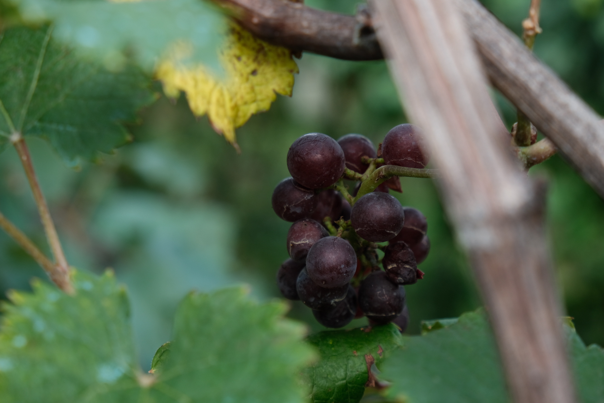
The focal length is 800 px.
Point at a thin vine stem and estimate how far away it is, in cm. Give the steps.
Location: (45, 217)
Endpoints: (17, 132), (70, 293)
Size in pixels = √((70 - 17)² + (293 - 132)²) = 169 px
Physical size ≈ 4.7 cm
Distance = focal length × physical size / size in pixels = 800 × 4.7 / 169 = 22.2 cm
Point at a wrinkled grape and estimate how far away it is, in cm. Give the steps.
Location: (380, 298)
Endpoints: (370, 274), (390, 320)
Size in pixels = √((390 - 370)² + (320 - 274)²) = 50 px
Physical size ≈ 1.5 cm
Distance = focal length × physical size / size in pixels = 800 × 1.5 / 50 = 24.0 cm
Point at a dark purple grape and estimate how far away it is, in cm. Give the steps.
Location: (316, 161)
Endpoints: (287, 152), (344, 169)
Size in pixels = √((344 - 287)² + (169 - 152)²) = 59 px
Physical size ≈ 1.7 cm
Distance = focal length × physical size / size in pixels = 800 × 1.7 / 59 = 23.1 cm
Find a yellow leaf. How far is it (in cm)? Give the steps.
Location: (238, 83)
Endpoints: (165, 92), (297, 68)
Size in pixels = √((297 - 165)² + (92 - 68)²) = 134 px
Physical size ≈ 4.0 cm
Distance = focal length × physical size / size in pixels = 800 × 4.0 / 134 = 23.9 cm
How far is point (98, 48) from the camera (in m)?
0.17
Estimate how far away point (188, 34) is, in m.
0.18
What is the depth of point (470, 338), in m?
0.20
